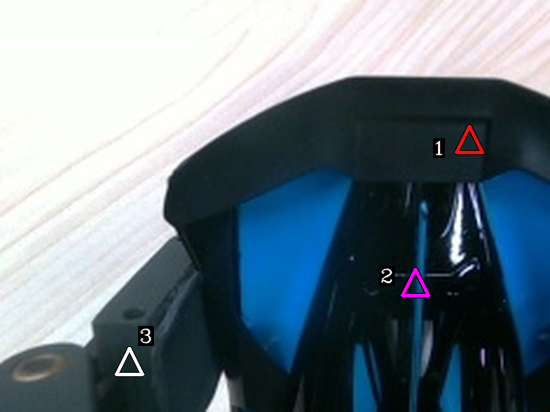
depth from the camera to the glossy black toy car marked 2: 7.0 cm.
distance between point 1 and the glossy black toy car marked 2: 2.1 cm.
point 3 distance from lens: 6.8 cm.
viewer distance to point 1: 6.5 cm.
